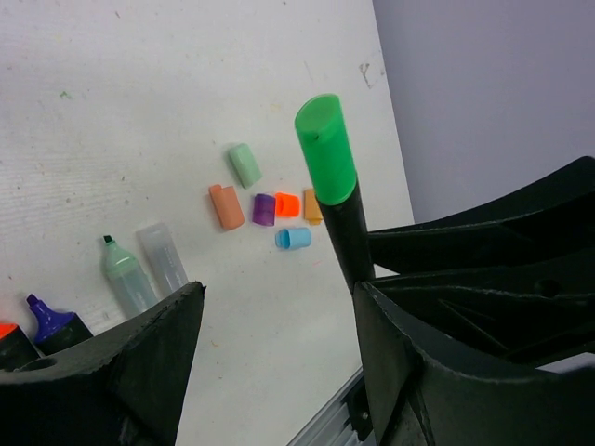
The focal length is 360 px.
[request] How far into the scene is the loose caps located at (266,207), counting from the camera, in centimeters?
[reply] 39.0 cm
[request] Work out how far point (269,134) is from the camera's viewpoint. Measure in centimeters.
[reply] 42.3 cm
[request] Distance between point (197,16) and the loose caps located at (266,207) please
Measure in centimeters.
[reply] 20.4 cm
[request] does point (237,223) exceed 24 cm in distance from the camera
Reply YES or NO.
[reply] YES
